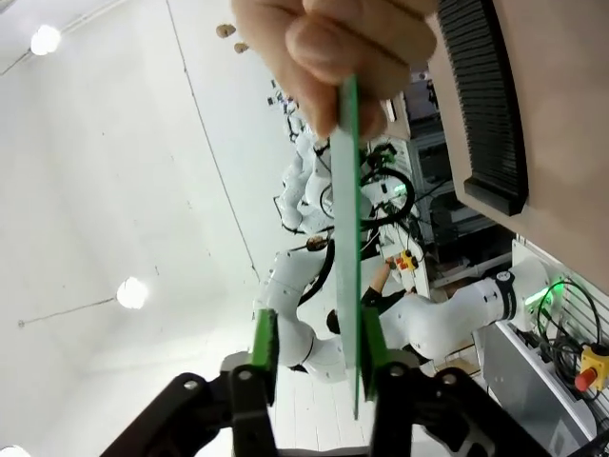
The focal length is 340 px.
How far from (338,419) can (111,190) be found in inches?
166.24

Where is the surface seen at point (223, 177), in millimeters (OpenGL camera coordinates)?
(-1151, 800, -4629)

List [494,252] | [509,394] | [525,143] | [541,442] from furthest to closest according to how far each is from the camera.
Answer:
[494,252] > [509,394] > [541,442] > [525,143]

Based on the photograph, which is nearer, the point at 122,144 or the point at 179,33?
the point at 179,33

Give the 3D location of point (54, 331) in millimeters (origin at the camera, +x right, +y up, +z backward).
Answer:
(-3558, -1368, -3791)

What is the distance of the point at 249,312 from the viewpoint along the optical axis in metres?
4.798

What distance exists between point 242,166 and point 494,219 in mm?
4222

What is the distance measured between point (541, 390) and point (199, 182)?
15.098 feet

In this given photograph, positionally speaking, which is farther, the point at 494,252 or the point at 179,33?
the point at 179,33

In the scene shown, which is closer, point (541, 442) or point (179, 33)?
point (541, 442)

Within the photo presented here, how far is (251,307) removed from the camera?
4889mm

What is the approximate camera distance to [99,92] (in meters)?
3.926

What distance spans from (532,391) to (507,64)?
855 mm

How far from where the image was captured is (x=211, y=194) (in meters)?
4.701

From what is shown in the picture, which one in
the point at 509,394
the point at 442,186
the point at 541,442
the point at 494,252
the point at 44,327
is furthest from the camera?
the point at 44,327

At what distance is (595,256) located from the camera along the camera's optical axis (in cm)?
37.2

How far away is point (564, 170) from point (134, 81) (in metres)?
4.930

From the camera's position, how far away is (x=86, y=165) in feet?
13.886

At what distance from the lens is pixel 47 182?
13.604 ft

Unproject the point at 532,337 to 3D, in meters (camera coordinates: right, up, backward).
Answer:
(0.650, -0.294, -0.803)

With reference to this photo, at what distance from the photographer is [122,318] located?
526.2cm

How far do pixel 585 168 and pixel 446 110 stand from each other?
44.5cm

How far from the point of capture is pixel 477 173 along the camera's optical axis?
2.155 feet
